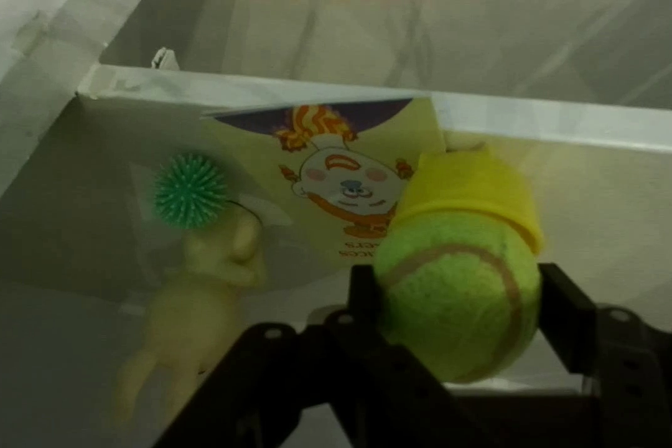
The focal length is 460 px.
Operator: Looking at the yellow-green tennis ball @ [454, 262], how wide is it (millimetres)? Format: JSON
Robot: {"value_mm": 52}
